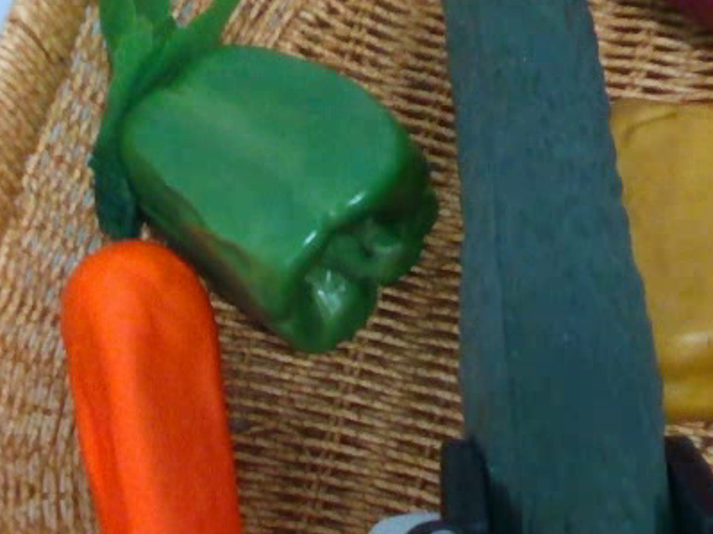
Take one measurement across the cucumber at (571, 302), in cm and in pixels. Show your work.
Actual size ~ 3.3 cm
Edges: (461, 317), (642, 294)
Size in the image = sqrt((642 - 461)**2 + (317 - 294)**2) = 182 px
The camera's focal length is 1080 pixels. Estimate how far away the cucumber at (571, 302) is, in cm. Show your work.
Distance from the camera = focal length * actual size / size in the image = 1080 * 3.3 / 182 = 19.6 cm
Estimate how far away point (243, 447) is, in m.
0.323
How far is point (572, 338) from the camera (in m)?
0.183
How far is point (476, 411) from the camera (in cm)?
19.2
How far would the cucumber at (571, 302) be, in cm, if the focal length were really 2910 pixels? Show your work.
Distance from the camera = focal length * actual size / size in the image = 2910 * 3.3 / 182 = 52.8 cm
